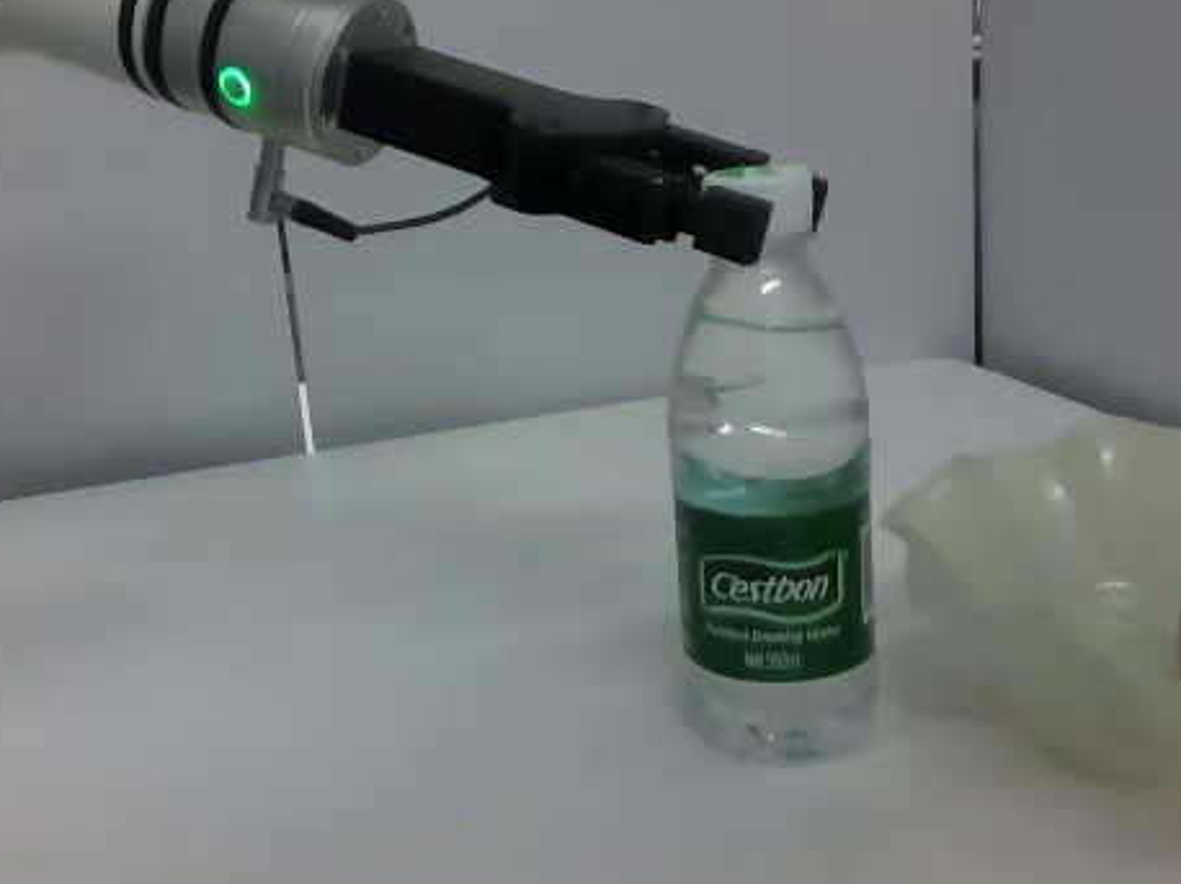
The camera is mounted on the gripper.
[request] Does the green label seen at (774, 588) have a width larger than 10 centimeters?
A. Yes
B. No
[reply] B. No
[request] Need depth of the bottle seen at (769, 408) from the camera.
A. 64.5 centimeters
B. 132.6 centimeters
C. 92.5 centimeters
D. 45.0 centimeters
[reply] D. 45.0 centimeters
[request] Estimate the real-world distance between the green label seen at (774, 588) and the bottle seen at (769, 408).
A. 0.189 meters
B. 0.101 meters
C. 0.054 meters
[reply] C. 0.054 meters
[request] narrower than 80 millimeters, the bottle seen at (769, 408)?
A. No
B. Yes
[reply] B. Yes
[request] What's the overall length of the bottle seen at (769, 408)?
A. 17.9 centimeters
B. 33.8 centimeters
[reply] A. 17.9 centimeters
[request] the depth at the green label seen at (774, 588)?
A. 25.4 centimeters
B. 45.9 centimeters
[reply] B. 45.9 centimeters
